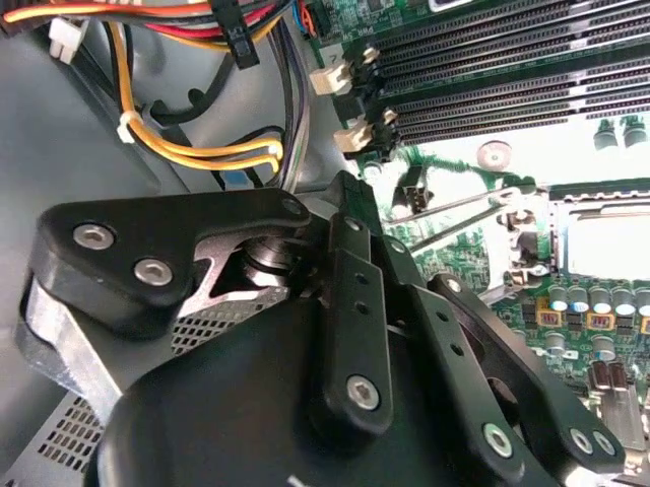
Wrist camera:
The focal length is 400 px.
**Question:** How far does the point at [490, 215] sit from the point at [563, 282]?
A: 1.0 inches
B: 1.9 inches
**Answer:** B

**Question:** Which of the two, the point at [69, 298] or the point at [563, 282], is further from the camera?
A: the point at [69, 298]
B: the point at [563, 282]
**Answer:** B

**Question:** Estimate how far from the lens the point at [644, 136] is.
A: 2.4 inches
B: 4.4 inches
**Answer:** B

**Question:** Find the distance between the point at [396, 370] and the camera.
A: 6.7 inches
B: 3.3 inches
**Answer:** B

